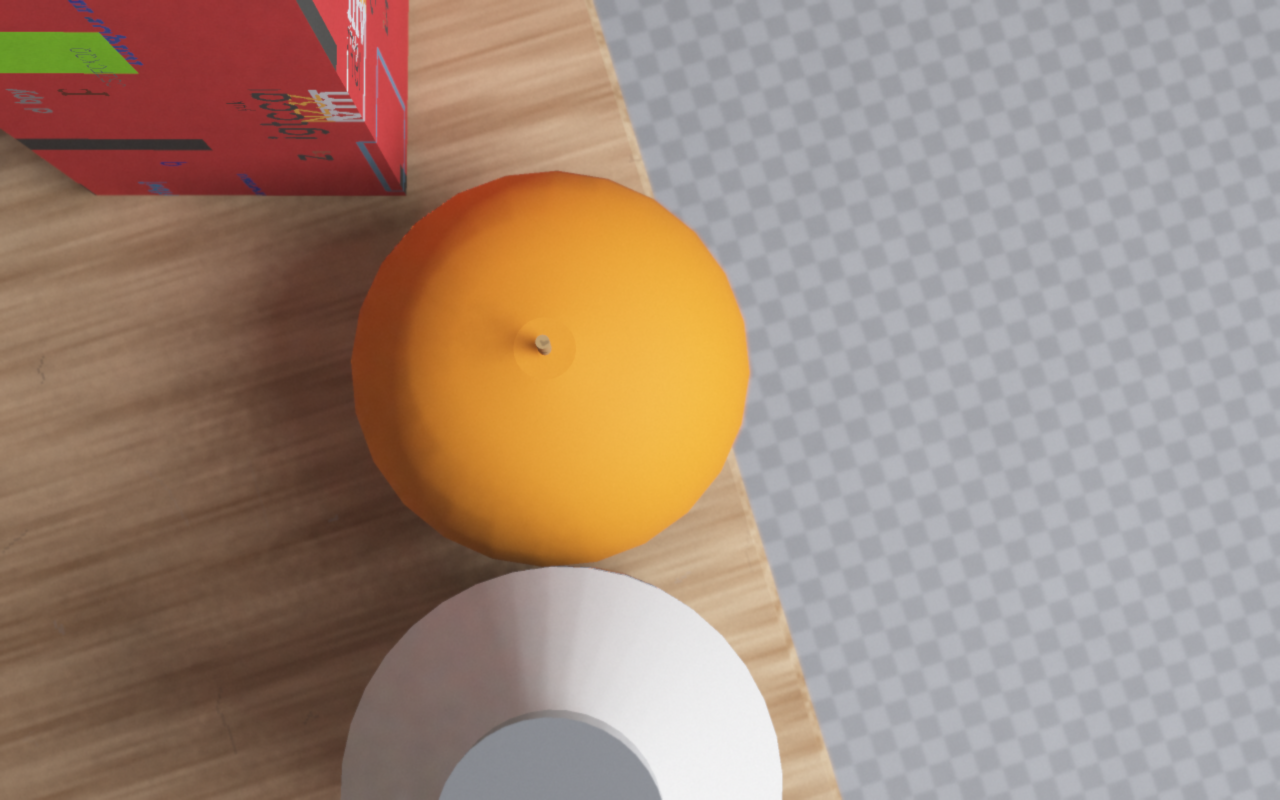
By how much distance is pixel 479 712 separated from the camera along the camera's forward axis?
26.2 centimetres

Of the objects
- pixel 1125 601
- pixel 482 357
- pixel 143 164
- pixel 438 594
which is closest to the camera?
pixel 482 357

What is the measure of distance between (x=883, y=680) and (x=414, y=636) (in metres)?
0.95

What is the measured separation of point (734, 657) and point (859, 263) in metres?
0.96

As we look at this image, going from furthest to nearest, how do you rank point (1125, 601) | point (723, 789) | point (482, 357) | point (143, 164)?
point (1125, 601) → point (143, 164) → point (482, 357) → point (723, 789)

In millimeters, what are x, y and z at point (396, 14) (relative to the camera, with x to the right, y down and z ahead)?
(-51, -81, 393)

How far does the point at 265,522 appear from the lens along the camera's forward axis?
1.333 ft

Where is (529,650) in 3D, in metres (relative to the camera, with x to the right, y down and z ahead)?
(-0.016, 0.037, 0.271)

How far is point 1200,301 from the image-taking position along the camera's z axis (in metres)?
1.23

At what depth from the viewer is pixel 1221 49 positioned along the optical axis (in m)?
1.24

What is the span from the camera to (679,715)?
10.60 inches

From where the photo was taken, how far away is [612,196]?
356 millimetres

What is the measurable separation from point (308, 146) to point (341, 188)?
4.1 centimetres

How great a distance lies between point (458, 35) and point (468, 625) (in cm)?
17.9

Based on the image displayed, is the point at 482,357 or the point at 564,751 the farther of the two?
the point at 482,357

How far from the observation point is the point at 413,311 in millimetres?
345

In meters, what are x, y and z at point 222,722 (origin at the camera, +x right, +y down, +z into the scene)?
(-0.090, 0.070, 0.402)

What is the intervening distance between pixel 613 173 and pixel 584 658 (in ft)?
0.56

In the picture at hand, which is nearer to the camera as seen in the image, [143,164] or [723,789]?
[723,789]

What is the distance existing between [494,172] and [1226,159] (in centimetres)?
93.2

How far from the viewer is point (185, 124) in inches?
13.59

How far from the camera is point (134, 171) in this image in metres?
0.39

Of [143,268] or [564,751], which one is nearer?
[564,751]
